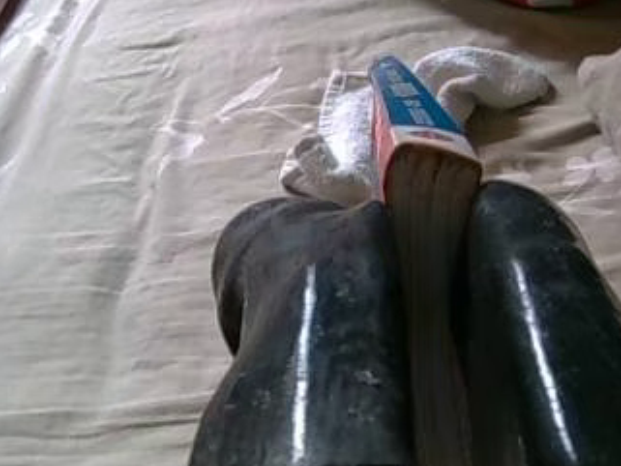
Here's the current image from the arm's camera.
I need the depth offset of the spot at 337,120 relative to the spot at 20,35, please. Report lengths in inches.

-10.8 inches

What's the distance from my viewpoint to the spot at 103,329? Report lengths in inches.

21.9 inches

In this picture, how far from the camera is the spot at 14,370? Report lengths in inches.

21.8 inches

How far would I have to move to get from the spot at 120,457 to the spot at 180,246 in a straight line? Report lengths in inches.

6.8 inches

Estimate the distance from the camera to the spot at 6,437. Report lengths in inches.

20.2 inches

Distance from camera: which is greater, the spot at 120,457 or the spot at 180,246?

the spot at 180,246

